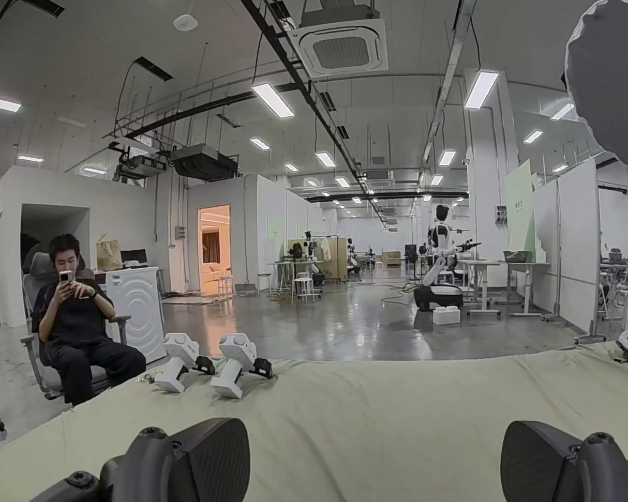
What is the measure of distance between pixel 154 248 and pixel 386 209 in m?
6.041

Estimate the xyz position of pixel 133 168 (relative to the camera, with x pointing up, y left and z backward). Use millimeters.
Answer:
(2104, 4514, -6387)

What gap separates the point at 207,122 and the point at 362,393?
7562mm

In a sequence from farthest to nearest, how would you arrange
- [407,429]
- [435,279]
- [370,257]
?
[370,257] > [435,279] > [407,429]

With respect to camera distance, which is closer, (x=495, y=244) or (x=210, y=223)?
(x=495, y=244)

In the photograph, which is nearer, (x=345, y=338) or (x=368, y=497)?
(x=368, y=497)

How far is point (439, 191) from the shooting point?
687.9 cm

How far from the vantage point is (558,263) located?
2681mm

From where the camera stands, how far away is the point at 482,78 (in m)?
3.324

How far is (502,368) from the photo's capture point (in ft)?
2.424

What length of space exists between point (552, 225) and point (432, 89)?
14.975 ft

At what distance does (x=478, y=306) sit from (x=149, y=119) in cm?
802.6

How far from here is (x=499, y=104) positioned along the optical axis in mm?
5222

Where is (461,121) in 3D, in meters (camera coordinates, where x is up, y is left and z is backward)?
(3.219, -3.308, -6.023)

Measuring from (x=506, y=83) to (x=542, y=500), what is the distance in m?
7.505

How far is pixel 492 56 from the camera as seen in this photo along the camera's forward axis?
14.116ft

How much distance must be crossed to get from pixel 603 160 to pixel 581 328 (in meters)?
7.358

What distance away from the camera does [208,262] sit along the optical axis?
24.991ft

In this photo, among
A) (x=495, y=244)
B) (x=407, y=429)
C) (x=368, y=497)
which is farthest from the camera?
(x=495, y=244)

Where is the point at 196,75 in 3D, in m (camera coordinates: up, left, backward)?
(3.596, 2.552, -5.196)

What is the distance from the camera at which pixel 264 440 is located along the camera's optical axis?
0.528 m

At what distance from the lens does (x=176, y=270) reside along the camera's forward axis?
7.119 m

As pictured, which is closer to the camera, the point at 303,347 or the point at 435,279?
the point at 303,347
